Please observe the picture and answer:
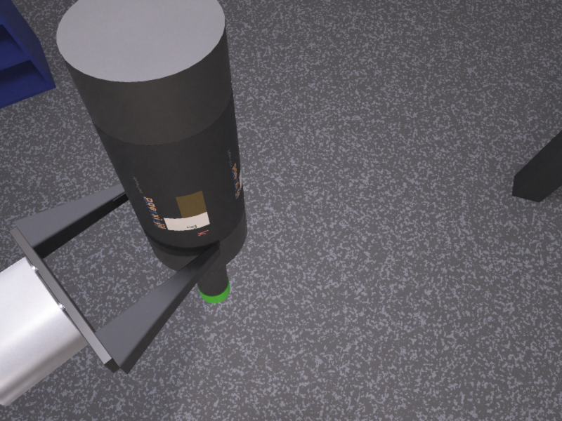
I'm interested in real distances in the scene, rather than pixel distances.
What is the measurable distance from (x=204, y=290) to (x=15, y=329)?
7.45 inches

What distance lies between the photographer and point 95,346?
27.9cm

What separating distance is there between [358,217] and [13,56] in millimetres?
1112

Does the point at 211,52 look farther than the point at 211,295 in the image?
No

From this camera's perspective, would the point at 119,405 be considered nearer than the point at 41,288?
No

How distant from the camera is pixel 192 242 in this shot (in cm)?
31.4

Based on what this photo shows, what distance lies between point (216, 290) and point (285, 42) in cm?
132.1

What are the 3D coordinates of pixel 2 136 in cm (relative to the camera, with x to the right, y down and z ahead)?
(-86.6, -23.1, 148.3)

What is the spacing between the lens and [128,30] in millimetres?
216

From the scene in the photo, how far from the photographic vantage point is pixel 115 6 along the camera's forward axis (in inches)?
8.88

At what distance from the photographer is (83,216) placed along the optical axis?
0.331 m

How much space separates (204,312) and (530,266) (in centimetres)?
89.9

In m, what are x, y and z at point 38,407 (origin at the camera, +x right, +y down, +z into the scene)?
(-0.609, 0.496, 1.200)

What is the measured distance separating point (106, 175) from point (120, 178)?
1.233 m

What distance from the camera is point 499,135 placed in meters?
1.454

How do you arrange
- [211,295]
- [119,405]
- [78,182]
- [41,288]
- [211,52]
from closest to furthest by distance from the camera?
[211,52], [41,288], [211,295], [119,405], [78,182]

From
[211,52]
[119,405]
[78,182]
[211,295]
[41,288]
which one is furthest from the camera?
[78,182]

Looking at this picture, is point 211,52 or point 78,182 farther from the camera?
point 78,182

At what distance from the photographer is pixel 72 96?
1.532m

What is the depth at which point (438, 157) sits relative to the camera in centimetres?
143.1

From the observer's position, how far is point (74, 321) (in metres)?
0.287

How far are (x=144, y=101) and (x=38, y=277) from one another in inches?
5.84

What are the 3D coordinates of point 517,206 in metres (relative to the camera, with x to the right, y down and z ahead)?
(0.679, -0.011, 1.371)
